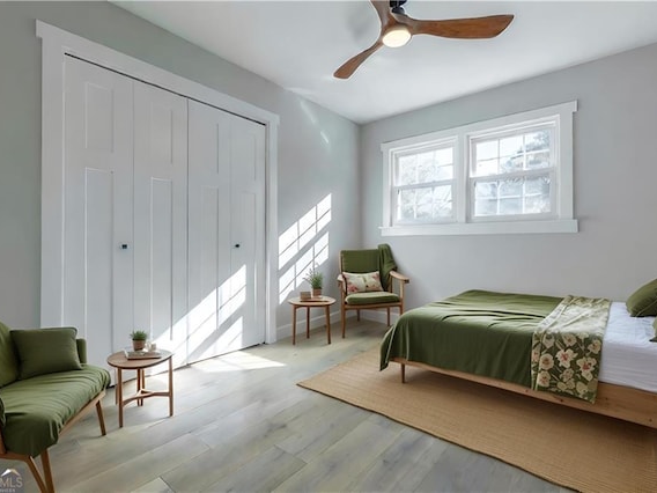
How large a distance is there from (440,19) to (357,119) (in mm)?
2124

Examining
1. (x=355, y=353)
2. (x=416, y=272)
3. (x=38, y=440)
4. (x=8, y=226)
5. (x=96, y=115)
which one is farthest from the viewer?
(x=416, y=272)

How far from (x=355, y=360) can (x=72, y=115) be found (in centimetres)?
276

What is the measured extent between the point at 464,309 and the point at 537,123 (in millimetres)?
2190

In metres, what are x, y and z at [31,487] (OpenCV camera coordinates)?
(-1.25, 1.01, 1.46)

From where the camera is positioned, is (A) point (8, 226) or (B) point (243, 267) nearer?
(A) point (8, 226)

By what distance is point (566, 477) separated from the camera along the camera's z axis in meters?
1.58

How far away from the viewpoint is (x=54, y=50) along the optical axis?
2155 millimetres

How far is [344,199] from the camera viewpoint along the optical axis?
4.60 m

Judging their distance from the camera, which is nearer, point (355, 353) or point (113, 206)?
point (113, 206)

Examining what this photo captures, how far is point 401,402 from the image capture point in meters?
2.31

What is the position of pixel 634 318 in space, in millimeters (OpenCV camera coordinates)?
(2000, 473, 2377)

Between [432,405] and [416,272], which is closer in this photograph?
[432,405]

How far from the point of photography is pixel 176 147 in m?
2.83

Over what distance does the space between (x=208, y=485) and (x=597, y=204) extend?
145 inches

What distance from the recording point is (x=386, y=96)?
156 inches

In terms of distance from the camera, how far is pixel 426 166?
14.4ft

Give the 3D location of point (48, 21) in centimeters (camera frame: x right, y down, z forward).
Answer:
(-172, -138, 214)

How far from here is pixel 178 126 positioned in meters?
2.84

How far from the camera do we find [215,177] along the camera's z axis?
312cm

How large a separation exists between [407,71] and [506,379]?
2.75m

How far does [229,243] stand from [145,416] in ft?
5.12

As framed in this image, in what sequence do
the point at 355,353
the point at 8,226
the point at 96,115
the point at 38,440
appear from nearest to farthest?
the point at 38,440, the point at 8,226, the point at 96,115, the point at 355,353
